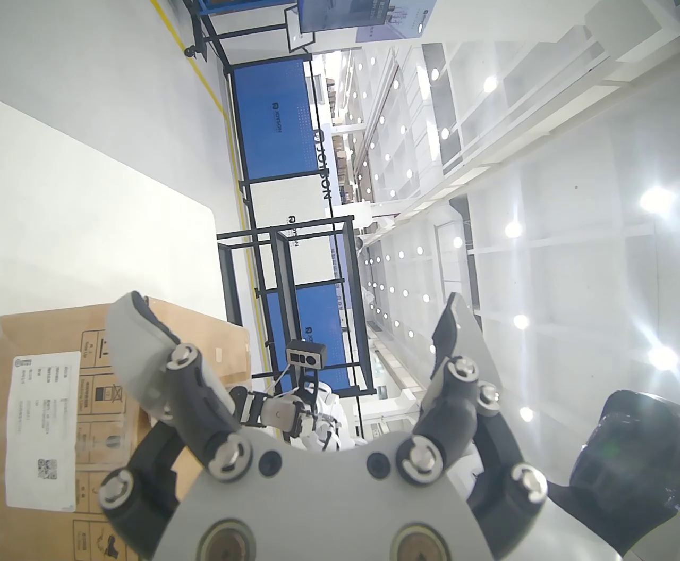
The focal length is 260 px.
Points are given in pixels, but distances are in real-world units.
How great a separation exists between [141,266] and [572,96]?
4.415 meters

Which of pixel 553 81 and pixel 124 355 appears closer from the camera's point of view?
pixel 124 355

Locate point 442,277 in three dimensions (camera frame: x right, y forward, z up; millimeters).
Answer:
(2599, 5565, 179)

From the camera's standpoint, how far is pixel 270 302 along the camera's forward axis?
10.379 feet

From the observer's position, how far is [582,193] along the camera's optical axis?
302.8 centimetres

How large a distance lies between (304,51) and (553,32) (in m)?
2.923

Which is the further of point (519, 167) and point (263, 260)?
point (519, 167)

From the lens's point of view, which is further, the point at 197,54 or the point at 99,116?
the point at 197,54

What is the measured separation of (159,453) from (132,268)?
456mm

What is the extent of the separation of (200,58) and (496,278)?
5.221m

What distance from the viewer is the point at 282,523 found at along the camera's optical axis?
4.7cm

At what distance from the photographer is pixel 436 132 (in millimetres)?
4290

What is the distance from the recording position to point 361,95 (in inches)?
177.50

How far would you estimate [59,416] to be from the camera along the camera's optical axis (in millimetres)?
210

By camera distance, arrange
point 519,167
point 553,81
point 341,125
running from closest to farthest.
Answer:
point 553,81 → point 519,167 → point 341,125

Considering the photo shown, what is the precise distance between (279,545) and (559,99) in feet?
14.711

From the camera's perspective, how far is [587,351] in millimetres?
3281

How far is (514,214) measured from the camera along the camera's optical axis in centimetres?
391.4

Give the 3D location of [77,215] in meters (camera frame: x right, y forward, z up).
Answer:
(-0.335, 0.324, 0.094)

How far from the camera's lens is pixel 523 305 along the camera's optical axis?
404.5 cm

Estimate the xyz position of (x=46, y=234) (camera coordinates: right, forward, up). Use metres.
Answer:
(-0.327, 0.275, 0.060)

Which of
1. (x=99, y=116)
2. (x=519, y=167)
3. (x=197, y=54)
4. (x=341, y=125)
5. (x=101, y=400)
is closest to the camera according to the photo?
(x=101, y=400)

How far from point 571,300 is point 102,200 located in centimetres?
485.7
